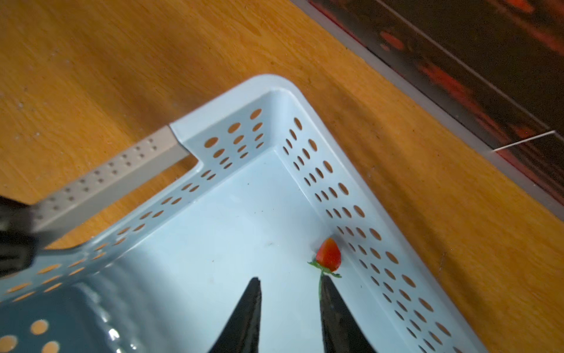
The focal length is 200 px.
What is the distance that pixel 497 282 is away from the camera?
202mm

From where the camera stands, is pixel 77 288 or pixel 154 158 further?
pixel 77 288

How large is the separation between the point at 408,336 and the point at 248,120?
21.8 cm

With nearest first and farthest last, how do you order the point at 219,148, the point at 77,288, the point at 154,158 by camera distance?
the point at 154,158
the point at 219,148
the point at 77,288

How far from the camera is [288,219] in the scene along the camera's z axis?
195mm

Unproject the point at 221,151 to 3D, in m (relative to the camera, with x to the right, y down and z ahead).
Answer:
(-0.043, -0.016, 0.137)

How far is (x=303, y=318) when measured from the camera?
176 mm

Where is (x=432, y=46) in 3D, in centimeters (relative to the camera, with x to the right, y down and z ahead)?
(17.3, -13.9, 22.8)

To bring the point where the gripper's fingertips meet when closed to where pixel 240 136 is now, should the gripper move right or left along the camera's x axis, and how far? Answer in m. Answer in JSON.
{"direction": "left", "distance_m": 0.031}

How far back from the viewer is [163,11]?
248 millimetres

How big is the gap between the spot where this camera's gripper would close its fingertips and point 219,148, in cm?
8.9

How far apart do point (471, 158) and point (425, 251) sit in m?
0.125

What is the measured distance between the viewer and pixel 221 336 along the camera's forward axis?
2.58 inches

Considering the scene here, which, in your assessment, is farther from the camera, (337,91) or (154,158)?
(337,91)

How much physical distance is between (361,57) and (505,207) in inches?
9.44

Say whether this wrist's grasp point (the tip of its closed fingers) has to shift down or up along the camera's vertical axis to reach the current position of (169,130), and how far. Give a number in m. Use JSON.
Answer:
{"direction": "up", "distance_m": 0.071}

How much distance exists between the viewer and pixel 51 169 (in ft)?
0.636

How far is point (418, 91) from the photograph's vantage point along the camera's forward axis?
0.864 feet

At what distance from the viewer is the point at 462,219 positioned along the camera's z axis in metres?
0.216

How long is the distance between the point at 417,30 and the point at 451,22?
3.1 centimetres

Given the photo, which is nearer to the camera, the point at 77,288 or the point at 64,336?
the point at 64,336

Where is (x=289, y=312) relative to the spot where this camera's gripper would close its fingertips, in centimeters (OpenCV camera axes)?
(0.5, 6.3, 8.1)

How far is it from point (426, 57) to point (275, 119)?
223 millimetres

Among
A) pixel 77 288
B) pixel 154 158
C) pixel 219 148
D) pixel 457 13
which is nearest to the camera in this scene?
pixel 154 158

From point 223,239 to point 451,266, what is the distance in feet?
0.759

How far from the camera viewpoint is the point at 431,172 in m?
0.227

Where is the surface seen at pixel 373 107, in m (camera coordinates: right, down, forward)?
(0.111, -0.077, 0.241)
